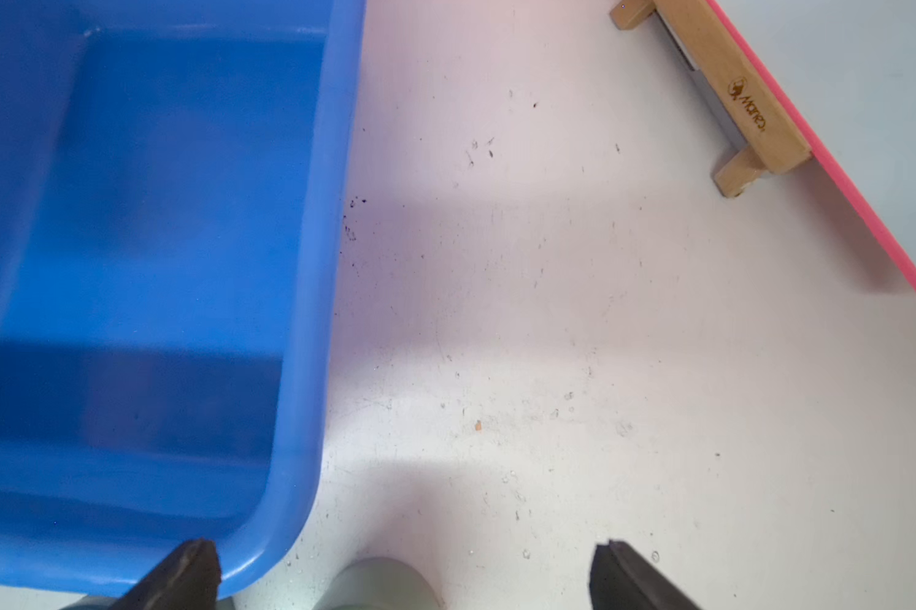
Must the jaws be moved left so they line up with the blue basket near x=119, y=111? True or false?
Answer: True.
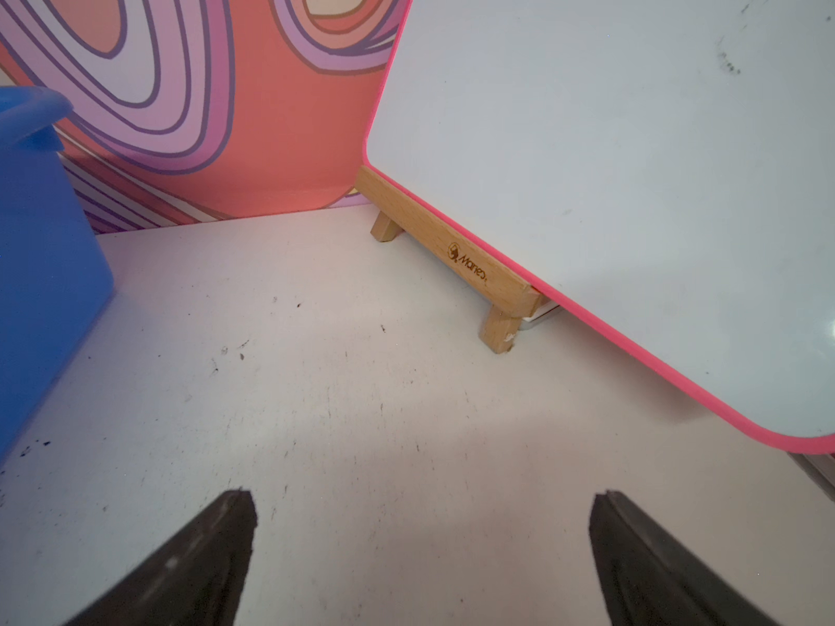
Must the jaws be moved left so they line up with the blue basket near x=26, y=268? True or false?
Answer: True.
